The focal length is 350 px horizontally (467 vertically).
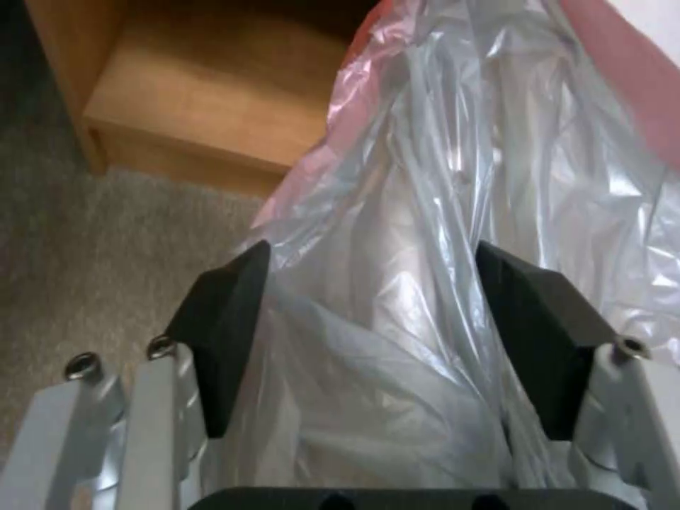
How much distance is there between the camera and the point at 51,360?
1.034ft

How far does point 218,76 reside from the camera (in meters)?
0.398

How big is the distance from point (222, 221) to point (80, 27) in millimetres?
185

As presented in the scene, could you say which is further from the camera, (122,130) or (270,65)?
(270,65)

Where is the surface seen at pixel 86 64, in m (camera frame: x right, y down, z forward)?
(-0.244, -0.138, 0.330)

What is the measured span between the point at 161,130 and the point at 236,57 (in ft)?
0.389

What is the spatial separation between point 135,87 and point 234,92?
101 mm

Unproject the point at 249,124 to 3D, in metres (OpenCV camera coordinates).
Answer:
(-0.101, -0.109, 0.385)

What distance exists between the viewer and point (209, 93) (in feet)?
1.270

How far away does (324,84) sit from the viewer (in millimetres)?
439

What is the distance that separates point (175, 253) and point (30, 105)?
0.215 metres

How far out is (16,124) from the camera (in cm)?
38.0

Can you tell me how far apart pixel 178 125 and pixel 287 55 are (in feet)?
0.517

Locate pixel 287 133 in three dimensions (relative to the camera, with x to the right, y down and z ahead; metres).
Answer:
(-0.060, -0.104, 0.395)

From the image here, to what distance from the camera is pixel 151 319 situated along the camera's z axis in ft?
1.150

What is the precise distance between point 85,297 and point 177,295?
85 millimetres

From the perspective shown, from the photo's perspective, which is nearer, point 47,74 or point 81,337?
point 81,337

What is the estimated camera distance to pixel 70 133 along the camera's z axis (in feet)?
1.293

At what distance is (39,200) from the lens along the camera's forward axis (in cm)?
36.1

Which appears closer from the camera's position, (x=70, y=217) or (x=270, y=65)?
(x=70, y=217)

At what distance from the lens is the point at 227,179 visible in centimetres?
40.6
